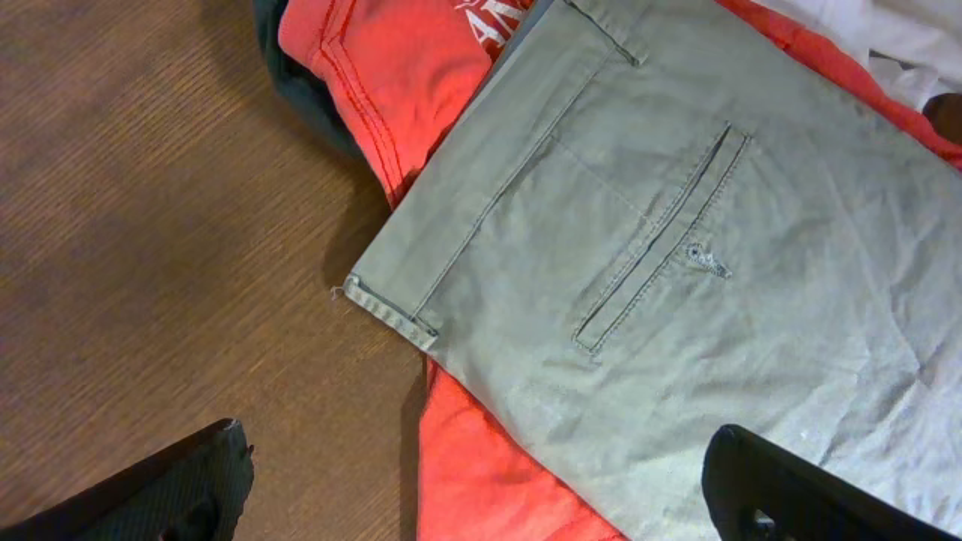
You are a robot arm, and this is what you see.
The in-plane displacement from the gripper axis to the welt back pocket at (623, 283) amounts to 7.0cm right and 3.3cm down.
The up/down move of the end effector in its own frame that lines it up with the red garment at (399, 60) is 6.6cm up.
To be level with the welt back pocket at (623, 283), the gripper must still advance 14.1cm.
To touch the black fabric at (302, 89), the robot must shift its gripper 7.7cm left, 5.4cm up and 15.4cm forward.
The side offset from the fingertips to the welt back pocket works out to 7.0cm right.
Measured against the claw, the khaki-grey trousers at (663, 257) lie right.
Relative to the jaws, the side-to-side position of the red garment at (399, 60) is 3.5cm left.
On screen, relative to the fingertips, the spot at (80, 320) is higher.
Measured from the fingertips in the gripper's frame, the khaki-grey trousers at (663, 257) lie 9.0cm right, 2.3cm down and 14.8cm forward.
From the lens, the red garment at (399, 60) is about 21.3cm away.
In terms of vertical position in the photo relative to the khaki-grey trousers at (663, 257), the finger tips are further down.
